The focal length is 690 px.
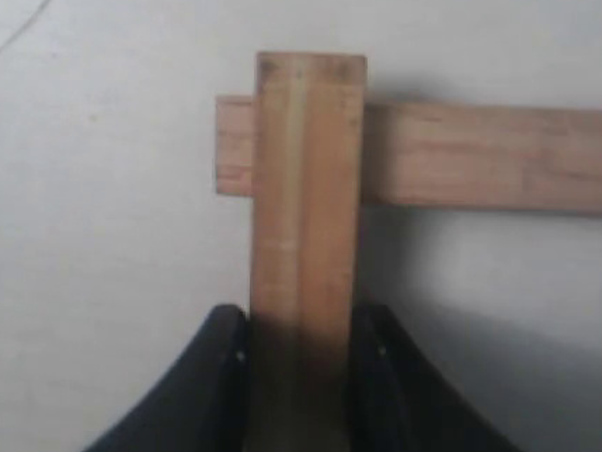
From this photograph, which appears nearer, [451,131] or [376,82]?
[451,131]

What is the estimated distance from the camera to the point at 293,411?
0.10 meters

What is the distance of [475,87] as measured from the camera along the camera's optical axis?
130 mm

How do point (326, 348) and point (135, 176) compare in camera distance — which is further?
point (135, 176)

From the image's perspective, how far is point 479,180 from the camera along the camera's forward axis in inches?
4.31

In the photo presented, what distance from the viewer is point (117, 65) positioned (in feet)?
0.46

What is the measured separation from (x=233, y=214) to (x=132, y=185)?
0.073 ft

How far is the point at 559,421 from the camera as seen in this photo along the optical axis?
5.25 inches

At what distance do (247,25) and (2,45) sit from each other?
0.174ft

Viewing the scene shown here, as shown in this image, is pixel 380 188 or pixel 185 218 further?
pixel 185 218

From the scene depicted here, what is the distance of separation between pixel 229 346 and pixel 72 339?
2.56 inches

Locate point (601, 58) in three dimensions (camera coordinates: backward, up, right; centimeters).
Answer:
(-12.6, 3.1, 5.5)

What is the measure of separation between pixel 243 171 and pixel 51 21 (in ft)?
0.20

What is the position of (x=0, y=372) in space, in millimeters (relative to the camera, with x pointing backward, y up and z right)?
(-154, -31, -65)

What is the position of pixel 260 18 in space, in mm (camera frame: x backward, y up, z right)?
(-135, 41, -8)

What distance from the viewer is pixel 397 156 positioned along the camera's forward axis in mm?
110

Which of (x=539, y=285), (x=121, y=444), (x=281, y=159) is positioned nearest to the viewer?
(x=121, y=444)

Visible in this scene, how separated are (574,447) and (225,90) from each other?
0.10 meters

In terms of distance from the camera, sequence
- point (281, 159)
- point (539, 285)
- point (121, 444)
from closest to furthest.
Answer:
point (121, 444) → point (281, 159) → point (539, 285)

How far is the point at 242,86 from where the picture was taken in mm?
138

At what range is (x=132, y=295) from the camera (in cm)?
14.7

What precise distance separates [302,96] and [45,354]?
0.287 feet

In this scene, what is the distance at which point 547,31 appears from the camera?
0.13 m
